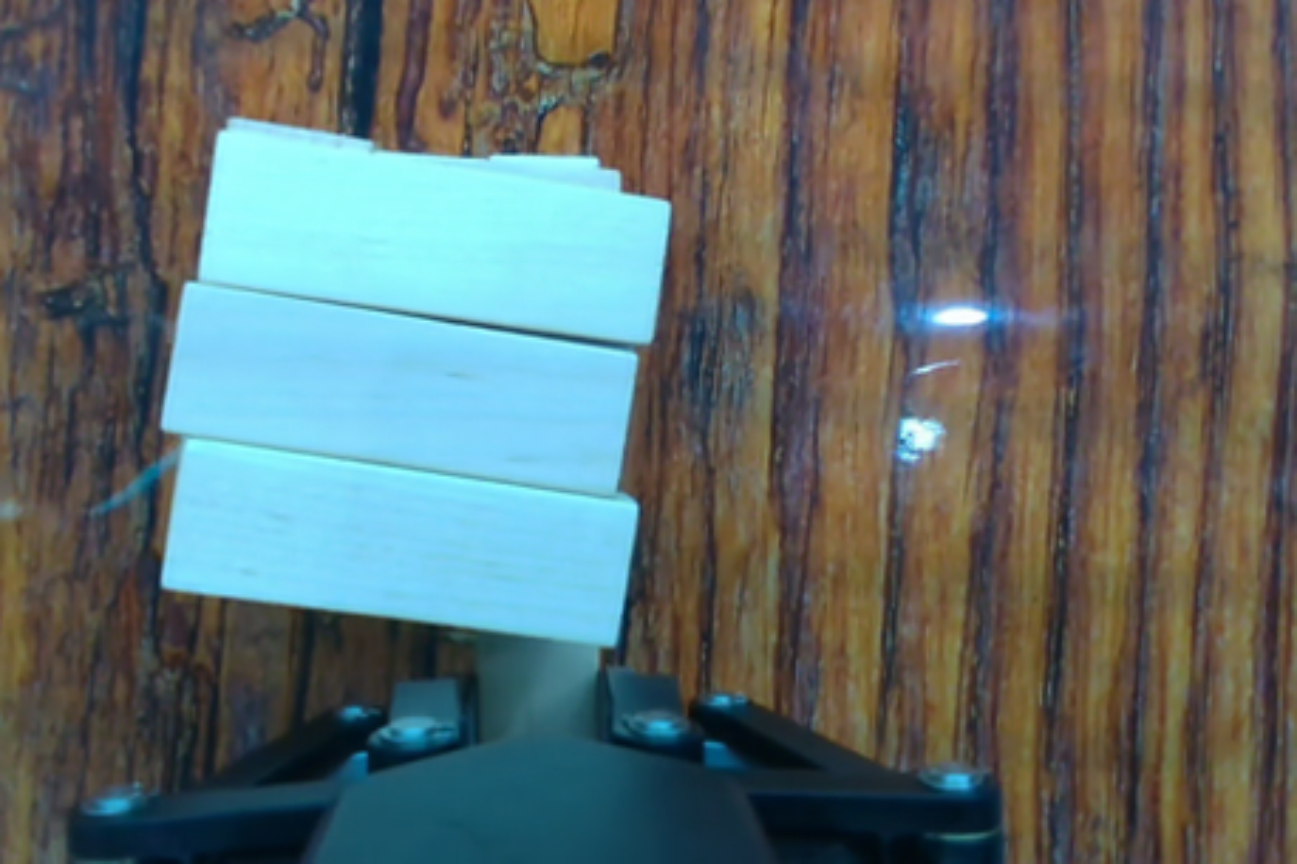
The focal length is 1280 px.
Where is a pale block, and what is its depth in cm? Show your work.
Location: (312, 533)
Opposite edges: (174, 513), (626, 574)
Span in pixels = sqrt((626 - 174)**2 + (574 - 513)**2) = 456 px
Actual span ~ 7.5 cm
Distance = focal length * actual span / span in pixels = 1280 * 7.5 / 456 = 21.1 cm
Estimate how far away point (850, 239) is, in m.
0.308
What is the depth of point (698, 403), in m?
0.305
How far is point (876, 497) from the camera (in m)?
0.309
